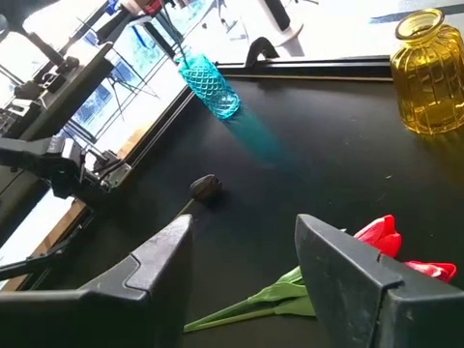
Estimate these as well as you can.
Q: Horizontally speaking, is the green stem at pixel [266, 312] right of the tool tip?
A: Yep
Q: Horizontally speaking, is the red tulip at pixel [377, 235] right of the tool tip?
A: Yep
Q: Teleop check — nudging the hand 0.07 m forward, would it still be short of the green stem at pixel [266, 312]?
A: Yep
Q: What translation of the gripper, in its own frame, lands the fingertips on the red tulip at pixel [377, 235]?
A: Right by 0.117 m / down by 0.082 m / forward by 0.129 m
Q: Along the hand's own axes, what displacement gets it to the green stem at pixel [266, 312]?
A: Right by 0.032 m / down by 0.179 m / forward by 0.144 m
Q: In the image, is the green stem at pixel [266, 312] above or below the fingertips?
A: Below
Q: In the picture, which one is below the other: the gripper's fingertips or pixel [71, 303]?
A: Pixel [71, 303]
